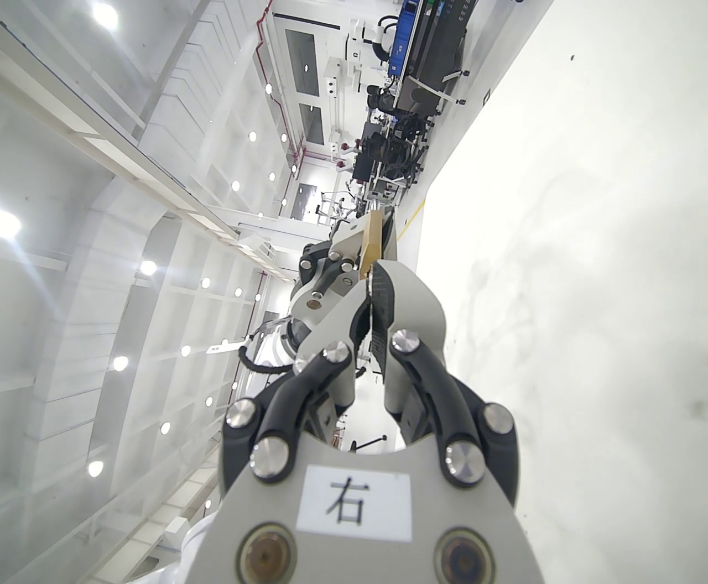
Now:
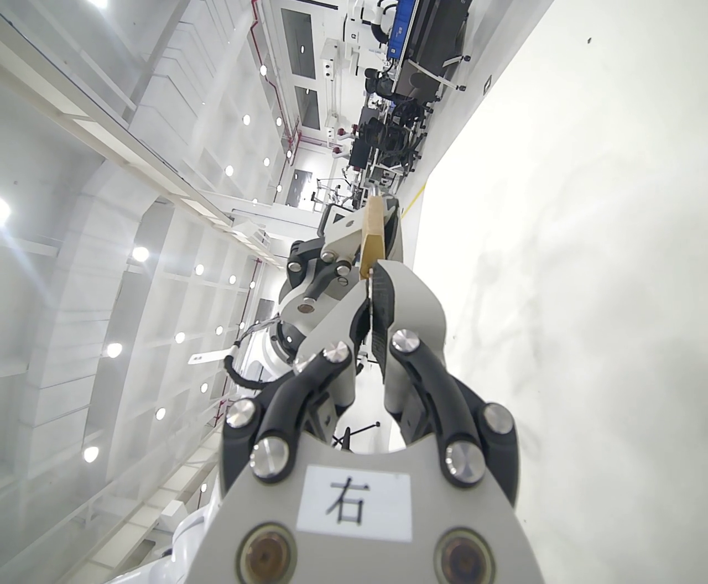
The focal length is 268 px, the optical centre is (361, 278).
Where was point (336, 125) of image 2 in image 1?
[340, 140]
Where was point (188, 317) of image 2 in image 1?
[194, 330]
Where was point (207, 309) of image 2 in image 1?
[212, 321]
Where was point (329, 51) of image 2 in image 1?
[332, 69]
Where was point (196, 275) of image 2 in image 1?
[202, 288]
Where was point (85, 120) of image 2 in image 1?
[96, 138]
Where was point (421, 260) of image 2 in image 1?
[422, 269]
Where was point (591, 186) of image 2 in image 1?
[574, 190]
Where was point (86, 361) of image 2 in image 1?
[92, 375]
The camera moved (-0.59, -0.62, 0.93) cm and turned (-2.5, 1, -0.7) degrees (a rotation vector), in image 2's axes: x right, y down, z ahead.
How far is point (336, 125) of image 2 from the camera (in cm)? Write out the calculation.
Same point in image 1: (340, 140)
Lens distortion: small
Corrected for the turn = (340, 140) rotated by (2.5, -1, 0.7) degrees = (337, 124)
Disparity in x = 337 - 336 = 1 px, too small to triangulate
Estimated depth ≈ 550.0 cm
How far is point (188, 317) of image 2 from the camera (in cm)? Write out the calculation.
Same point in image 1: (194, 330)
Lens distortion: too large to triangulate
Estimated depth ≈ 442.6 cm
